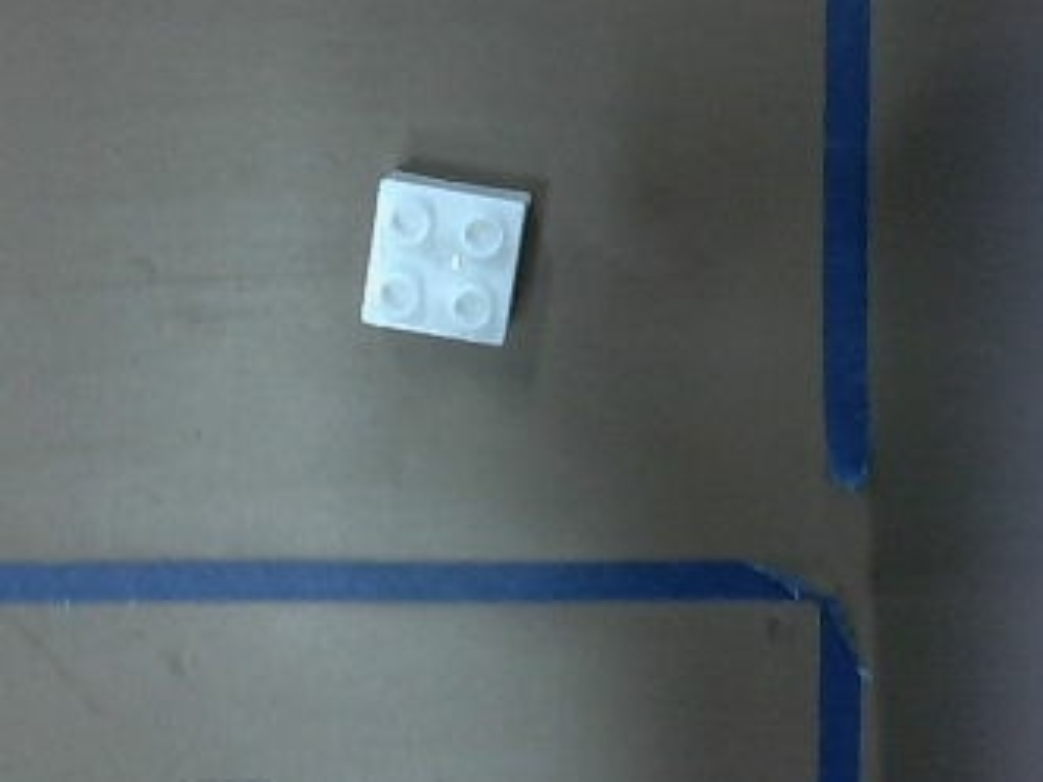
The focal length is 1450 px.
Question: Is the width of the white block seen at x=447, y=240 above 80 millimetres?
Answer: no

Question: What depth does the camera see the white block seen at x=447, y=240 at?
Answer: 32.2 centimetres

